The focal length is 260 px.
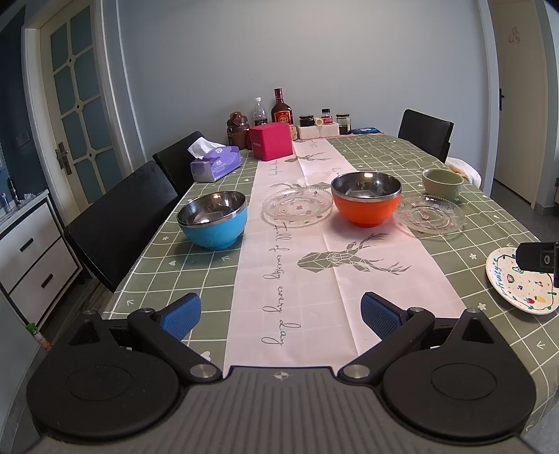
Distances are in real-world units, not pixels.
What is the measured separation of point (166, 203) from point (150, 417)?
0.73 meters

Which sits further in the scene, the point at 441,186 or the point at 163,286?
the point at 441,186

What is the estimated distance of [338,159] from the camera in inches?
32.07

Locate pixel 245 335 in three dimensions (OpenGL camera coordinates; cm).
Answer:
(-4.0, -11.9, -28.8)

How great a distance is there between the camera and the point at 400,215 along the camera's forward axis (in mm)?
466

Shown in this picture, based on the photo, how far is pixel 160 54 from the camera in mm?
992

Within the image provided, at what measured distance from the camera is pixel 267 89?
1114 mm

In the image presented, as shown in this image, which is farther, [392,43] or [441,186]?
[392,43]

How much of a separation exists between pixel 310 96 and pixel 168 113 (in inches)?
28.40

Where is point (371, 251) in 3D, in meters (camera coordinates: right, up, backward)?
(0.141, -0.028, -0.387)

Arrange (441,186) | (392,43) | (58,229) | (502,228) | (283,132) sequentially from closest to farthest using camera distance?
(502,228)
(441,186)
(283,132)
(392,43)
(58,229)

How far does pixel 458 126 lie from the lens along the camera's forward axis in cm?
117.2

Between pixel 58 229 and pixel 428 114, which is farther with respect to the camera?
pixel 58 229

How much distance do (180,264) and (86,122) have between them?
1.58 m

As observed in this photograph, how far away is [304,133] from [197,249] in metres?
0.87

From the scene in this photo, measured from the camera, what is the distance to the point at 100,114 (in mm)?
1221

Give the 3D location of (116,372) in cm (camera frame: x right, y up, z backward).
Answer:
(-4.4, -3.7, -5.2)

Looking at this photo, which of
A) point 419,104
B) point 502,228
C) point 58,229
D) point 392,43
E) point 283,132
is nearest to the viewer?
point 502,228

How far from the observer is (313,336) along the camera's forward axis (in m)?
0.27

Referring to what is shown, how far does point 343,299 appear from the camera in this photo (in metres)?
0.31

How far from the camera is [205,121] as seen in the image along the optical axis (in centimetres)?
118.8

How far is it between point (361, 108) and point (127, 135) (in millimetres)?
1257

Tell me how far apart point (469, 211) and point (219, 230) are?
49.7cm
